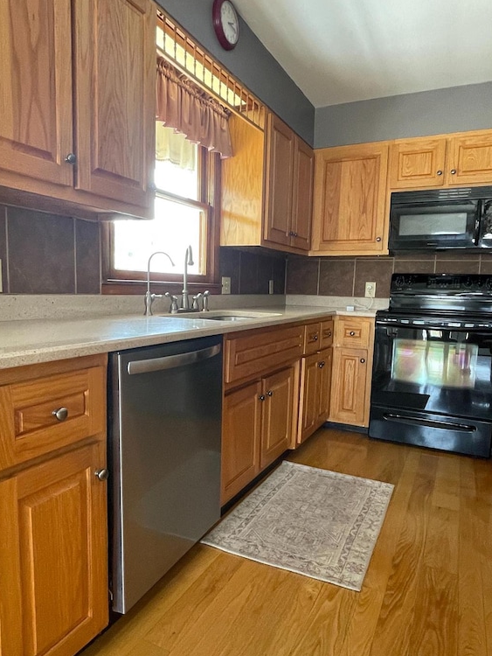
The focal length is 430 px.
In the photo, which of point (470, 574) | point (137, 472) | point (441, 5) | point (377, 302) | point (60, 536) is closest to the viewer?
point (60, 536)

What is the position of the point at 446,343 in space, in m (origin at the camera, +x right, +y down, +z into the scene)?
(1.28, 0.10, 2.72)

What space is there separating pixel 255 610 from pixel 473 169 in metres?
2.91

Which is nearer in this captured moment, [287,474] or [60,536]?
[60,536]

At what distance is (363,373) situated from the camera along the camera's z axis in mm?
3065

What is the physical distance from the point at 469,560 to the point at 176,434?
1271mm

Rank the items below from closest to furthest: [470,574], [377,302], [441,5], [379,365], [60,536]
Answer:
[60,536], [470,574], [441,5], [379,365], [377,302]

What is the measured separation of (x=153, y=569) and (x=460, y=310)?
2580 mm

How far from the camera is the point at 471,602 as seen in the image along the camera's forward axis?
1439 mm

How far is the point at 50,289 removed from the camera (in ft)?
5.52

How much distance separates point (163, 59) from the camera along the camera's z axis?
6.77 feet

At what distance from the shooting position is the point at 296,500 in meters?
2.09

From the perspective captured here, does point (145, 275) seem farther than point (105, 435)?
Yes

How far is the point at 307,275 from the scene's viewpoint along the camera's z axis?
3722 mm

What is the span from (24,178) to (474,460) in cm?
283

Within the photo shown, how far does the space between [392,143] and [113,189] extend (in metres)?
2.37

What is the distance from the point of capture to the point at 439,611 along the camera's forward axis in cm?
139

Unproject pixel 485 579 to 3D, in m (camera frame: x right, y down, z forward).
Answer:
(0.88, 0.93, 1.55)

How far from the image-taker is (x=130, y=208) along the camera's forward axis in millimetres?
1627

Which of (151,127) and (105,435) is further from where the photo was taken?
(151,127)

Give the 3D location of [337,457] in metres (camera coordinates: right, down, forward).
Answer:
(0.58, 0.81, 2.68)

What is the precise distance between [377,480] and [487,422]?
875 mm

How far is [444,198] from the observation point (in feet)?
9.59
